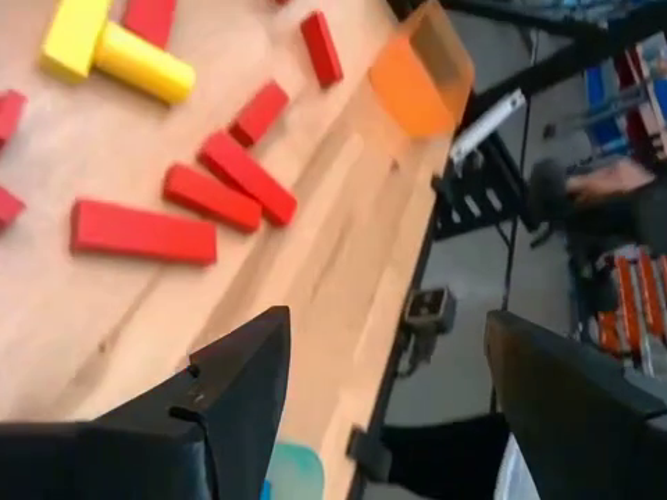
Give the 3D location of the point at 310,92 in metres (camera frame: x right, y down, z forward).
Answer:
(-0.024, -0.165, 0.473)

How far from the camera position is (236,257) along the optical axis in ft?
1.14

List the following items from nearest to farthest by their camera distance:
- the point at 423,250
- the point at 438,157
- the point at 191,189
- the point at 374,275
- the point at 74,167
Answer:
the point at 74,167, the point at 191,189, the point at 374,275, the point at 423,250, the point at 438,157

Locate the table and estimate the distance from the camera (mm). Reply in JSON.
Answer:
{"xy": [314, 264], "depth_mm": 411}

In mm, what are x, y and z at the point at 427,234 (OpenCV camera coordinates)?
(121, -20, 578)

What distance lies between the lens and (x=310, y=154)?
0.45m

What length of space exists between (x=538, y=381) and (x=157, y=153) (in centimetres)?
30.4

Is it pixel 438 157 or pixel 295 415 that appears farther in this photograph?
pixel 438 157

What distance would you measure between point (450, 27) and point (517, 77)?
0.414ft

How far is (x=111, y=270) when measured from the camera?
0.28m

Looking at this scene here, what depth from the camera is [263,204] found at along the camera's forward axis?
0.37 metres

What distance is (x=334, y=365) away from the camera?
1.299 ft

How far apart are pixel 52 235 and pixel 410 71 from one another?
1.499 ft

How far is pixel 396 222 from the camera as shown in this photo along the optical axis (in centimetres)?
53.0

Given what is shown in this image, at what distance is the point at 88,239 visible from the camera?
25.8 cm

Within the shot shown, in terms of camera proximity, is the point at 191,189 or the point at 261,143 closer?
the point at 191,189

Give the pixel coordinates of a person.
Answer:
(614, 179)

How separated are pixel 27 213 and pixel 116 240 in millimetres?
47

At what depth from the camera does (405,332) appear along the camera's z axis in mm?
476
